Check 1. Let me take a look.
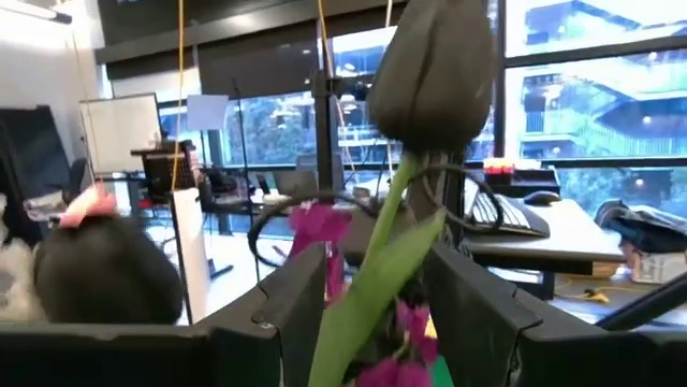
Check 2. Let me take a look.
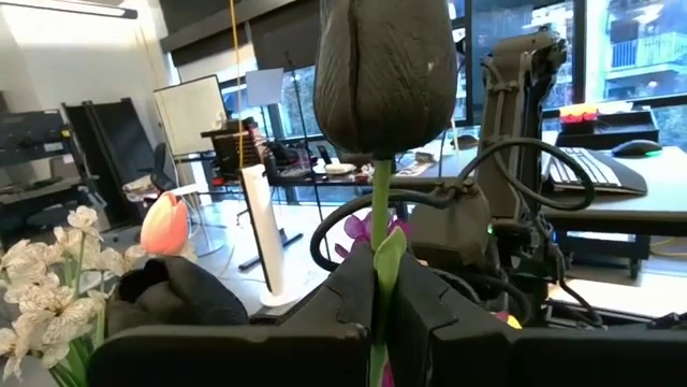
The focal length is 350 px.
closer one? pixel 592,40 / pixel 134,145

pixel 592,40

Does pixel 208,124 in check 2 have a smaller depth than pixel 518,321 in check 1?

No

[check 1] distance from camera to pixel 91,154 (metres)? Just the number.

4.09

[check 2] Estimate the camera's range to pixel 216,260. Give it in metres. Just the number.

3.40

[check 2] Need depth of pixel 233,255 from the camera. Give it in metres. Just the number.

3.44

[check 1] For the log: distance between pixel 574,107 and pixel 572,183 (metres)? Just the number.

0.66

